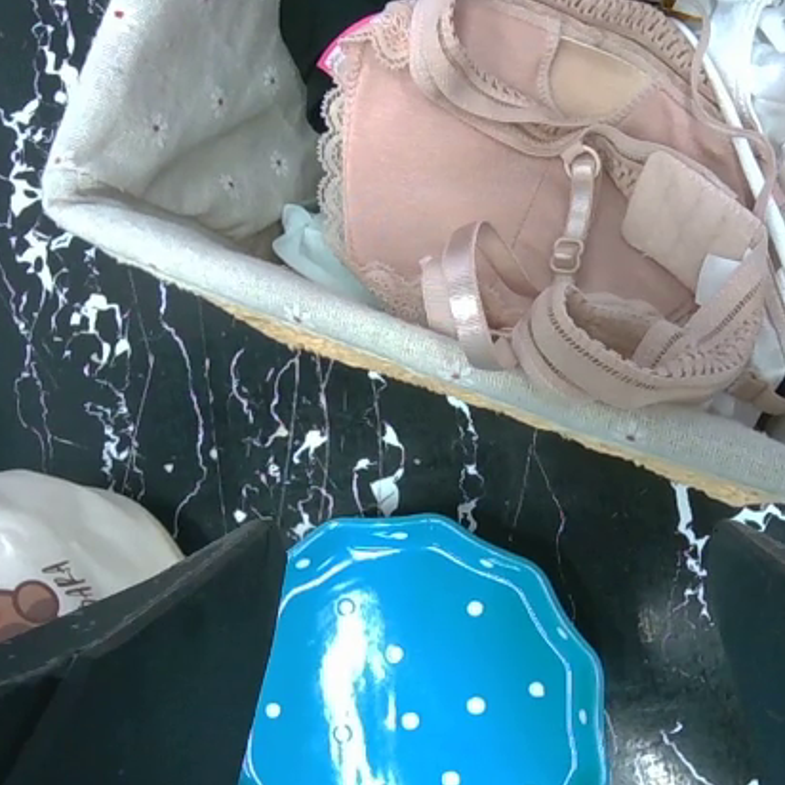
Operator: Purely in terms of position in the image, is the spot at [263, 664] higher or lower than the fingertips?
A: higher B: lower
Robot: B
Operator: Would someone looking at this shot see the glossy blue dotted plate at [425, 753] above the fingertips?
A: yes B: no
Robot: B
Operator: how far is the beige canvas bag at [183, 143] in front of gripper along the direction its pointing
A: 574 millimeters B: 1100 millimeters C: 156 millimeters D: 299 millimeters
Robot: C
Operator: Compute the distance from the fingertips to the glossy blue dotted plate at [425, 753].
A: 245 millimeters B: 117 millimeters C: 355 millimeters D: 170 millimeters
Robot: A
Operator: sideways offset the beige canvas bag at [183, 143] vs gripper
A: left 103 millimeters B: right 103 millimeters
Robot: A
